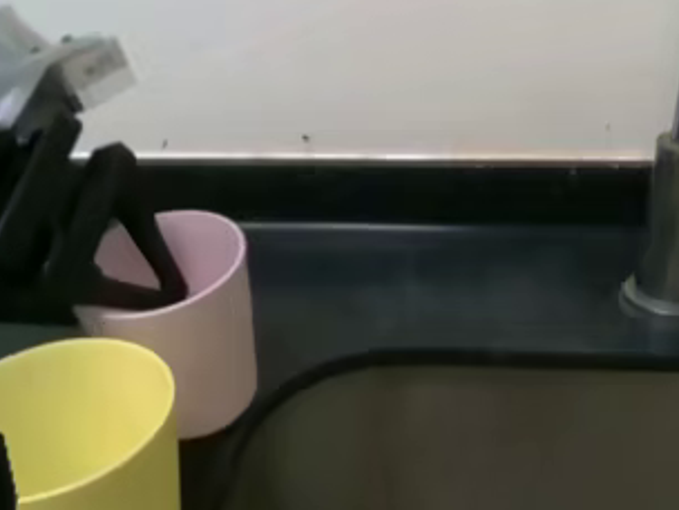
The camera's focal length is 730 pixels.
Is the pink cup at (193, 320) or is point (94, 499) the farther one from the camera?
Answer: The pink cup at (193, 320).
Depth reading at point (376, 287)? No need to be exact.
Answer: Around 17 inches.
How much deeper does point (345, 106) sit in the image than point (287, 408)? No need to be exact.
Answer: Around 5 inches.
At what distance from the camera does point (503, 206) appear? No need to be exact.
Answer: Around 19 inches.
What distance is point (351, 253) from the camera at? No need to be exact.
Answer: Around 19 inches.
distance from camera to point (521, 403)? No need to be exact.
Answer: Around 15 inches.
